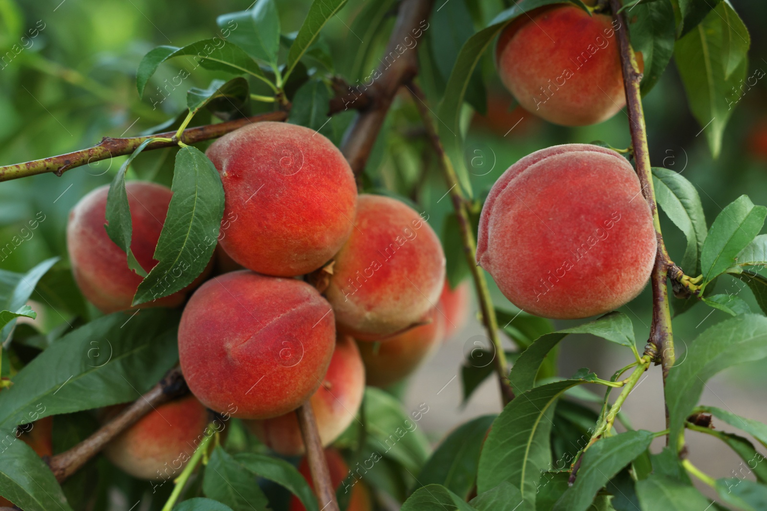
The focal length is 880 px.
Prompt: What does the ripe peach located at (567, 233) measure across in cm? Round it. Tell me briefly.
Response: Close to 7 centimeters.

Prompt: Looking at this photo, what's the depth of the green leaf located at (186, 227) in cm? Round it. Answer in a sentence.
Response: Its depth is about 35 centimeters.

